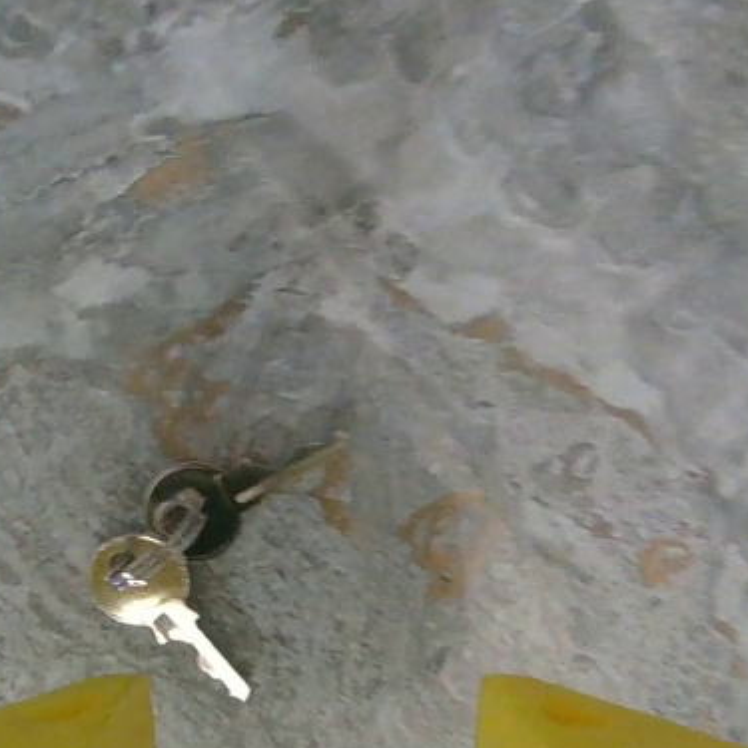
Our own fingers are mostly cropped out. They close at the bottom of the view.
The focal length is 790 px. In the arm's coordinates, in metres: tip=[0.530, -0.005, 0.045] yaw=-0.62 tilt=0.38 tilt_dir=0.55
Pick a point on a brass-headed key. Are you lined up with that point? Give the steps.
Brass-headed key: at (144, 579)
Where the gripper would land: (290, 647)
Gap right in the picture ≈ -0.021 m
Gap up in the picture ≈ 0.012 m
Picture right, in the arm's axes = (cos(yaw), sin(yaw)) = (cos(-0.62), sin(-0.62)) = (0.814, -0.581)
Picture up, in the arm's axes = (-sin(yaw), cos(yaw)) = (0.581, 0.814)
Move = gap right · picture right + gap up · picture up = -0.021 · (0.814, -0.581) + 0.012 · (0.581, 0.814) = (-0.010, 0.022) m
New position = tip + move = (0.530, -0.005) + (-0.010, 0.022) = (0.520, 0.017) m
Length of the move = √((-0.010)² + 0.022²) = 0.024 m
Lined up (within 0.02 m)? 0.024 ≥ 0.02, so no
